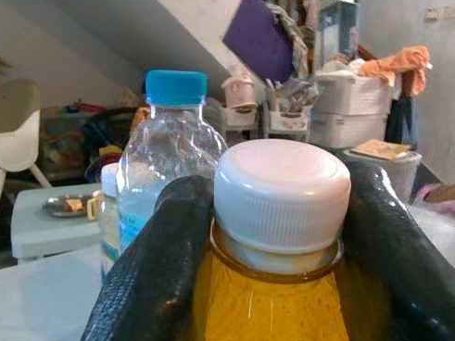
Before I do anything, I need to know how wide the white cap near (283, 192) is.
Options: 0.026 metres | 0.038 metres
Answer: 0.026 metres
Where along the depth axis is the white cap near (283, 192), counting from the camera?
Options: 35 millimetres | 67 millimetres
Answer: 67 millimetres
